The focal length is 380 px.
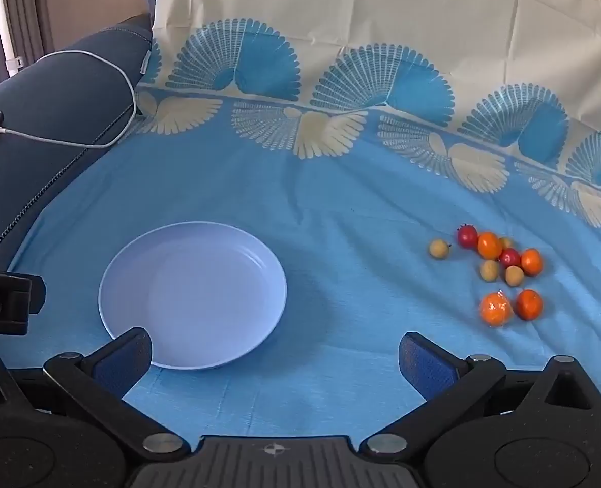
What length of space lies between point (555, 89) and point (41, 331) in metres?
0.888

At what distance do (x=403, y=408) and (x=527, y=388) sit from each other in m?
0.268

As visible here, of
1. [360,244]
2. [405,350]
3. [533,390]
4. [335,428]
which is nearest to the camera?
[533,390]

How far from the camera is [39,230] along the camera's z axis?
42.2 cm

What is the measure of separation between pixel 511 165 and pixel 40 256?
792 mm

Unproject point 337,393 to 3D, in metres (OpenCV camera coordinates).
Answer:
(0.035, 0.135, 0.327)

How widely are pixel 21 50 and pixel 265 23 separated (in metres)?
0.689

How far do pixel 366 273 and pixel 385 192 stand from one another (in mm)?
166

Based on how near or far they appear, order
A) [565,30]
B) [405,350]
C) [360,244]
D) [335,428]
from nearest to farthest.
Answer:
[405,350] → [335,428] → [360,244] → [565,30]

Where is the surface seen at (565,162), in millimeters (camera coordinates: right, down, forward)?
(572, -172, 661)

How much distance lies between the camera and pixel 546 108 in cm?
58.5

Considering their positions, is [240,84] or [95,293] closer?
[95,293]

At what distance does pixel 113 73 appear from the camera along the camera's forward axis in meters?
0.555

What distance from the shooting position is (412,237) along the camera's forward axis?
0.491 meters

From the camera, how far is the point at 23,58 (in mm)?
690

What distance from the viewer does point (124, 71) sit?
0.583 meters

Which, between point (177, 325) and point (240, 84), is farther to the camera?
point (240, 84)

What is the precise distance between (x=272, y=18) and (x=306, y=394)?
624mm

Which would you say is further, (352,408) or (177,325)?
(177,325)

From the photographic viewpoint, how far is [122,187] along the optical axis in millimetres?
504

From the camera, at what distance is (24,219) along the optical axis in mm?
401

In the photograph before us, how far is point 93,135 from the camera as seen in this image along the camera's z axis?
530 millimetres

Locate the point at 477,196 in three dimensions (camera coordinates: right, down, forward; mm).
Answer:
(283, -74, 560)
